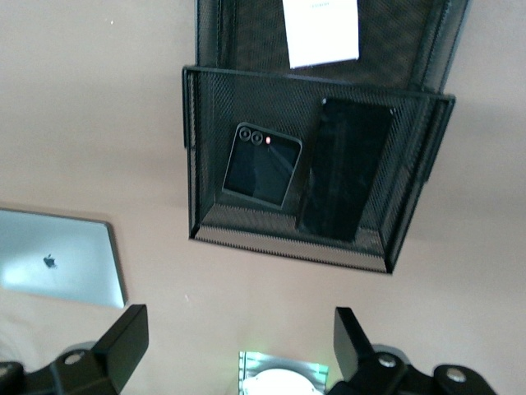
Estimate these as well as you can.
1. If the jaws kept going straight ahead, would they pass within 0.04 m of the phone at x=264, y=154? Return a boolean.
false
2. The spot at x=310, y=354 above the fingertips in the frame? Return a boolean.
false
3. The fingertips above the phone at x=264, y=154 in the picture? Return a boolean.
false
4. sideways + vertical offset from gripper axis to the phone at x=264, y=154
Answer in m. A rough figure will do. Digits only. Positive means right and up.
0.01, 0.09
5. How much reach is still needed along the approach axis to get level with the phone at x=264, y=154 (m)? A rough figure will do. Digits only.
0.19
